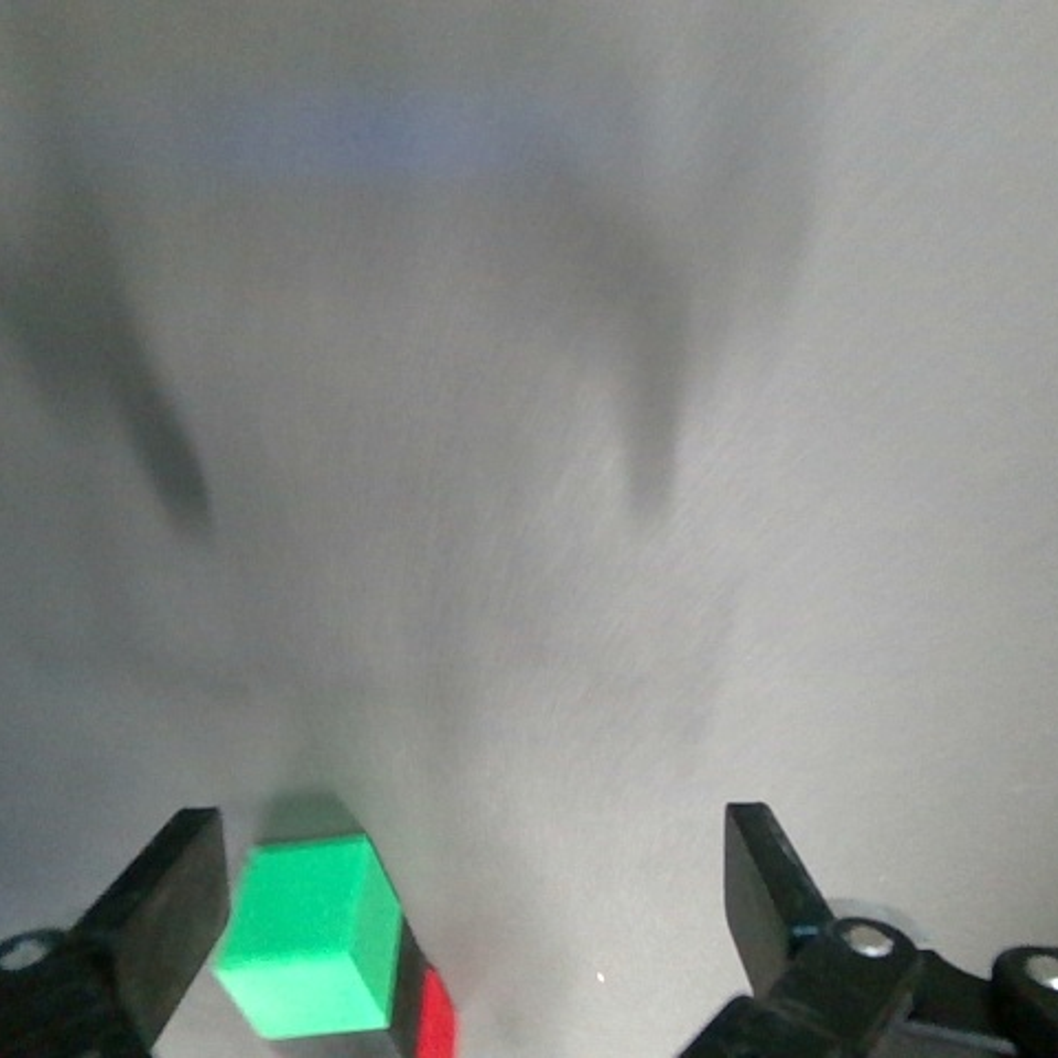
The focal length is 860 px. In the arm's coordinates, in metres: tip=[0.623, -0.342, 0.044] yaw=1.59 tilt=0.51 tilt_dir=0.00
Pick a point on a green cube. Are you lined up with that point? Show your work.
Green cube: pixel (307, 964)
Going straight down, the gripper lands at: (489, 669)
Gap right in the picture ≈ -0.046 m
Gap up in the picture ≈ -0.062 m
Picture right, in the arm's axes = (cos(yaw), sin(yaw)) = (cos(1.59), sin(1.59)) = (-0.019, 1.000)
Picture up, in the arm's axes = (-sin(yaw), cos(yaw)) = (-1.000, -0.019)
Move = gap right · picture right + gap up · picture up = -0.046 · (-0.019, 1.000) + (-0.062) · (-1.000, -0.019) = (0.063, -0.045) m
Target = tip + move = (0.623, -0.342) + (0.063, -0.045) = (0.686, -0.387) m
Distance to move = √(0.063² + (-0.045)²) = 0.077 m
Lined up (within 0.02 m)? 0.077 ≥ 0.02, so no
